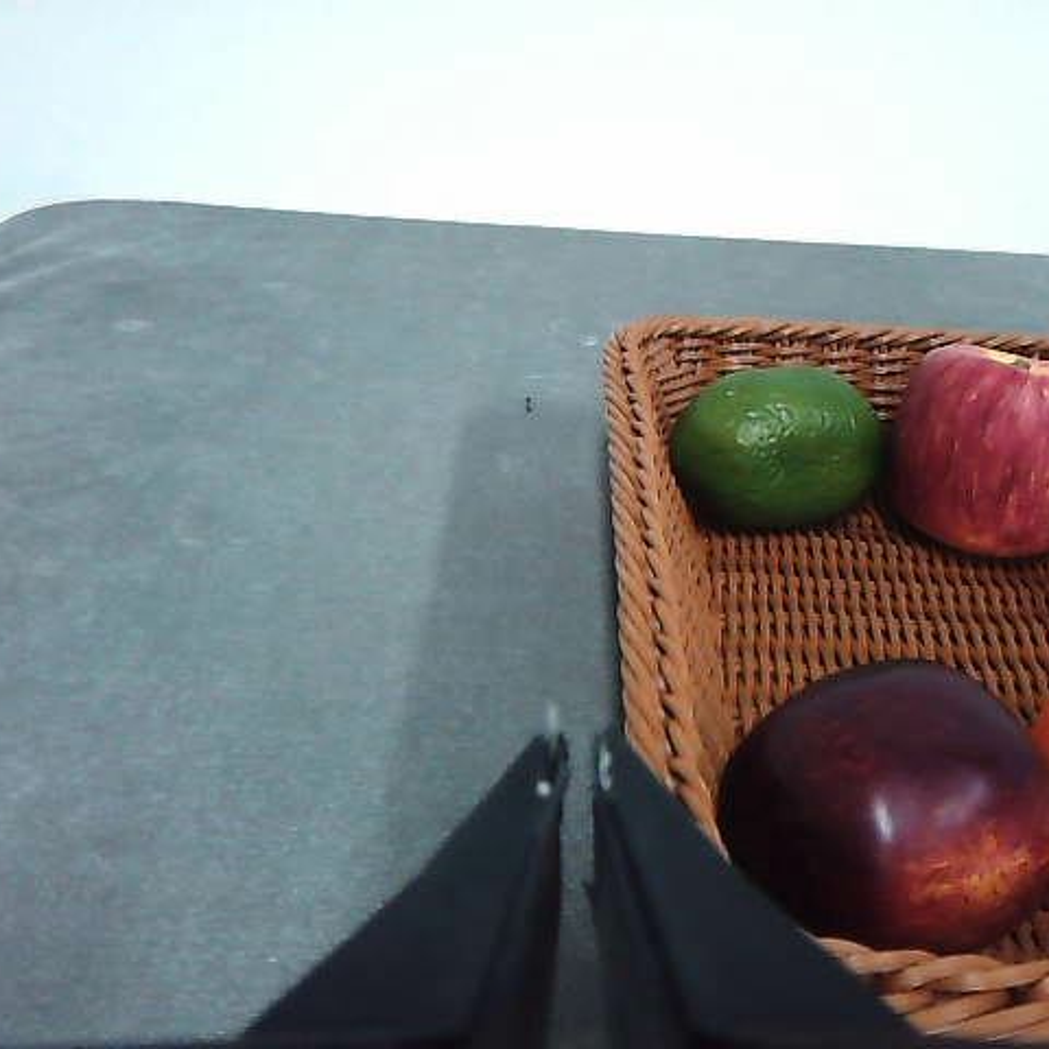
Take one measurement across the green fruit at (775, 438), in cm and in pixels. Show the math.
Real size ≈ 5.7 cm
Opposite edges: (775, 368), (775, 529)
Size in pixels = 529 − 368 = 161 px
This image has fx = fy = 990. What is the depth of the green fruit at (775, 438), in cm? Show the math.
Distance = focal length × real size ÷ size in pixels = 990 × 5.7 ÷ 161 = 35.0 cm
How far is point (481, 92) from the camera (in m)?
0.669
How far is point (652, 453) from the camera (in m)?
0.301
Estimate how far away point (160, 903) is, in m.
0.235
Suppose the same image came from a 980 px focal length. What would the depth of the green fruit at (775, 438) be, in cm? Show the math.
Distance = focal length × real size ÷ size in pixels = 980 × 5.7 ÷ 161 = 34.7 cm
